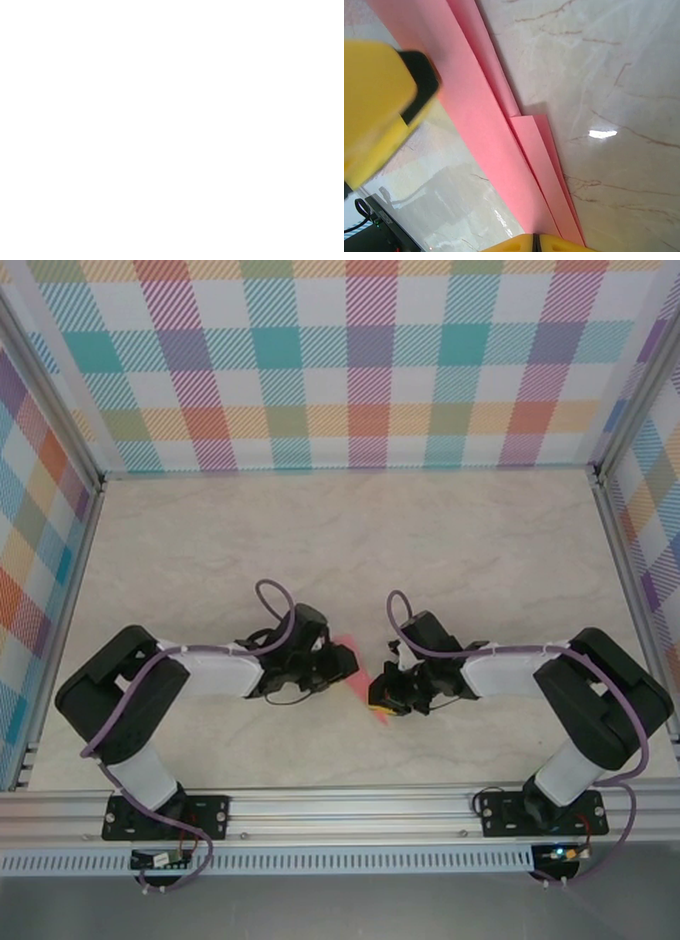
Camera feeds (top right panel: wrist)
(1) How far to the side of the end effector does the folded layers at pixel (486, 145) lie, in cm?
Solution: From here, 1.8 centimetres to the left.
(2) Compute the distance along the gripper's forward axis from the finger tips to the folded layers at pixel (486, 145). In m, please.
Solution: Estimated 0.013 metres.
